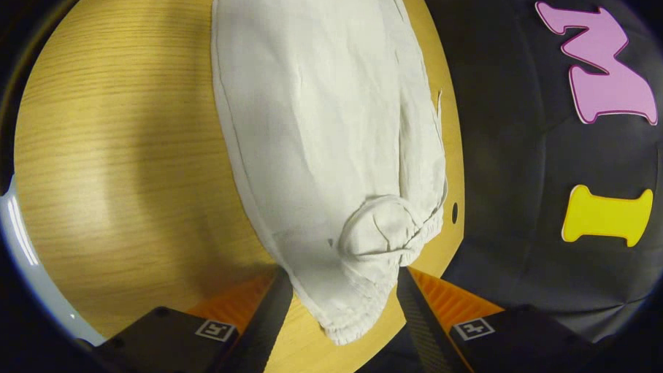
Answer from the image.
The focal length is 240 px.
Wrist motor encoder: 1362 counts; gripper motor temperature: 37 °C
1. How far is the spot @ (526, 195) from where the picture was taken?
about 45 cm
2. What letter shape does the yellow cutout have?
A capital I
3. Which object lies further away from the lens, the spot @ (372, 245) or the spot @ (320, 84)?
the spot @ (372, 245)
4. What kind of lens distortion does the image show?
Fisheye, with curved edges
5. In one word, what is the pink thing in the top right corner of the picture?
Letter
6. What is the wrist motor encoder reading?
The wrist motor encoder reads 1362 counts.
